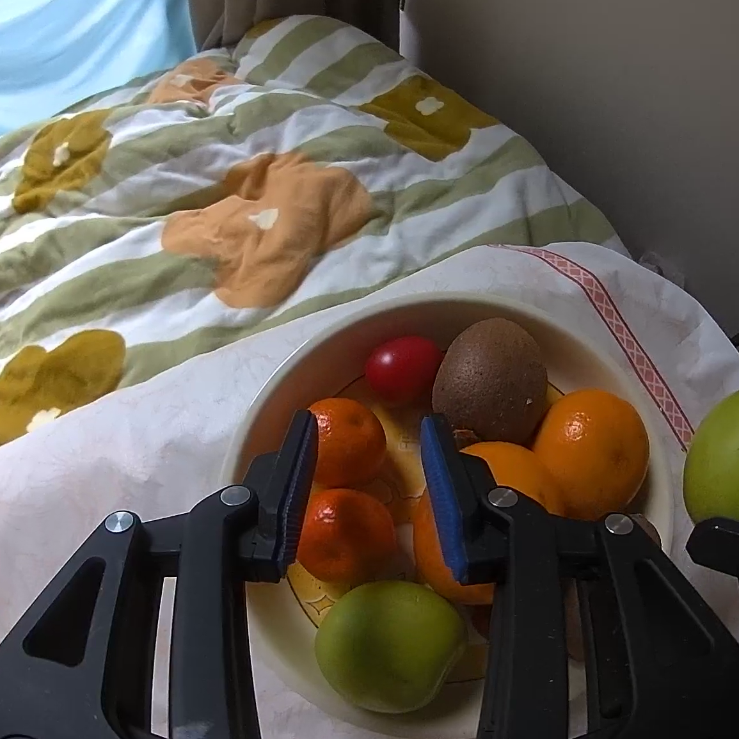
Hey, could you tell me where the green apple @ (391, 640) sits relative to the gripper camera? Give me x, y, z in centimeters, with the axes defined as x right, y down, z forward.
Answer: (0.6, 9.7, 9.1)
